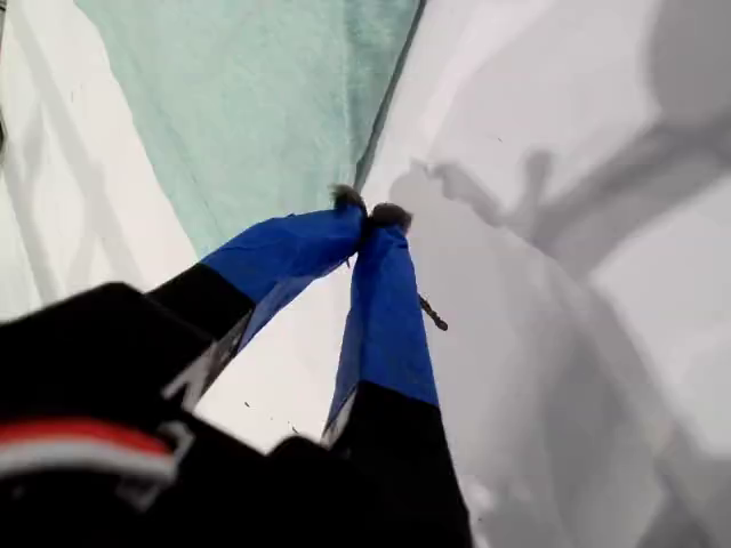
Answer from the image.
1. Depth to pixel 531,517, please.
174 millimetres or so.
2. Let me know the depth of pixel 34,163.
I'd estimate 448 millimetres.
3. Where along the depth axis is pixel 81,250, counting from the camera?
About 404 millimetres.
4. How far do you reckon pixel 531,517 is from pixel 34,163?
446 millimetres
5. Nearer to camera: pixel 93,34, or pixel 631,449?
pixel 631,449
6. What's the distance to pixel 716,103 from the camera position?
About 126 millimetres from the camera.
